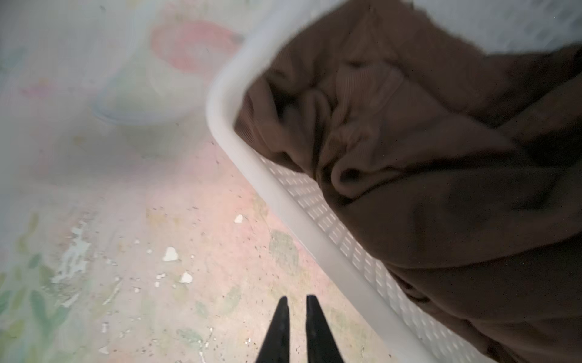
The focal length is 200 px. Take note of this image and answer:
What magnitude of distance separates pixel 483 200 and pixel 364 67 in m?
0.104

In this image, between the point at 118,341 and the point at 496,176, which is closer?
the point at 496,176

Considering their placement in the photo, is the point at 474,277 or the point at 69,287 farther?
the point at 69,287

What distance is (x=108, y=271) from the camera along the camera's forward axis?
0.893 feet

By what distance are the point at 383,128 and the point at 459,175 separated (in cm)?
5.1

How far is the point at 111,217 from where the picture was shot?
28.2cm

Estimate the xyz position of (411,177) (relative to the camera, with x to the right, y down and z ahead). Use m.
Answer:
(0.073, -0.007, 0.128)

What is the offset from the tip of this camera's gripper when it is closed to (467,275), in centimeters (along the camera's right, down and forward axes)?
(9.5, -0.6, 1.8)

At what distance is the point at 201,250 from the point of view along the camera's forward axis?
0.826 feet

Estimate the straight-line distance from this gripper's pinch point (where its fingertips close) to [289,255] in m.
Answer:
0.140

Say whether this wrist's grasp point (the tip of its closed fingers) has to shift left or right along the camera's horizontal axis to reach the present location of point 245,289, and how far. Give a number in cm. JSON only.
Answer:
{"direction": "left", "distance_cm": 5.7}

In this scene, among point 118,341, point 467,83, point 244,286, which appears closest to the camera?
point 467,83

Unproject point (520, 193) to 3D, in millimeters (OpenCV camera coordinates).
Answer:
(122, 2, 111)

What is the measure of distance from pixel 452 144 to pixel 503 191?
0.035 m

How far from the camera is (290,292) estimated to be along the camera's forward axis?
0.744 ft

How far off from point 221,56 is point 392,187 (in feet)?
0.924

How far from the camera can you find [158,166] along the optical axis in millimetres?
279

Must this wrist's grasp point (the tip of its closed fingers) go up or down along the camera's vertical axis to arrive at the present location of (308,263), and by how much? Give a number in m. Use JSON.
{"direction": "down", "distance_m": 0.027}

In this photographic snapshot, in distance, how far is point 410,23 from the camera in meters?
0.151

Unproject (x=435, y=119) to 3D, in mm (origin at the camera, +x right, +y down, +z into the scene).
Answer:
(88, -41, 130)

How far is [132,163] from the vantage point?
0.287 meters

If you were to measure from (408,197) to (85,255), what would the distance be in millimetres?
400

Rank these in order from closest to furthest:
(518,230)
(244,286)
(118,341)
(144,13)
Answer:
1. (518,230)
2. (244,286)
3. (118,341)
4. (144,13)

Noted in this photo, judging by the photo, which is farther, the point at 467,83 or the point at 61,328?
the point at 61,328

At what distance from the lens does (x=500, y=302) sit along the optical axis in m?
0.104

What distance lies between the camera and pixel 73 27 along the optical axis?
1.126 feet

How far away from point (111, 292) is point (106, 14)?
0.403 meters
